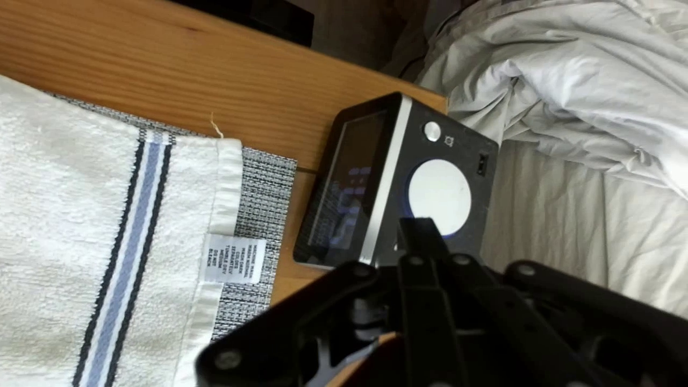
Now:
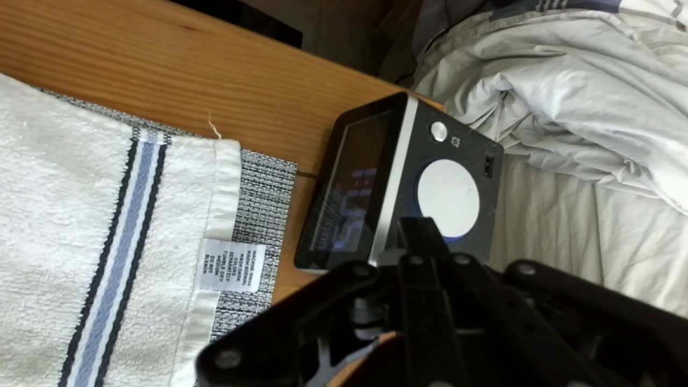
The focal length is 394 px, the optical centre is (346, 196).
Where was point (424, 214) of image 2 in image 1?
[416, 213]
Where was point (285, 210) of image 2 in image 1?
[285, 205]
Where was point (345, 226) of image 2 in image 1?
[341, 222]
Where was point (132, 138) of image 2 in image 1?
[139, 140]
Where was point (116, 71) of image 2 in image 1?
[122, 74]
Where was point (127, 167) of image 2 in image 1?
[134, 167]
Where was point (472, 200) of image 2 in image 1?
[464, 198]
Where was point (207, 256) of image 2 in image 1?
[211, 250]
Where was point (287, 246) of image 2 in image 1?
[287, 240]
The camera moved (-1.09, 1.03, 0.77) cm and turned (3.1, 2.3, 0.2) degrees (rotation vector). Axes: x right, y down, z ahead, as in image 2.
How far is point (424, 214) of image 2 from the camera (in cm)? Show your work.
In image 1: (416, 213)
Lens distortion: small
With the camera's turn undone = (416, 213) rotated by (-3.1, -2.3, -0.2) degrees = (400, 234)
Shift in x = 400 - 424 = -24 px
Pixels from centre = 400 - 346 = 54 px
Depth = (focal length × move right - pixels from centre × move ahead) / shift = (394 × (-1.09) - 54 × 0.77) / (-24) = (-429.46 - 41.58) / (-24) = -471.04 / (-24) = 19.6 cm
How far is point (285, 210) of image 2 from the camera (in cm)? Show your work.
In image 1: (285, 205)
Lens distortion: small
With the camera's turn undone = (285, 205) rotated by (-3.1, -2.3, -0.2) degrees = (269, 227)
Shift in y = 227 - 210 = 17 px
Pixels from centre = 227 - 196 = 31 px
Depth = (focal length × move down - pixels from centre × move ahead) / shift = (394 × 1.03 - 31 × 0.77) / 17 = (405.82 - 23.87) / 17 = 381.95 / 17 = 22.5 cm
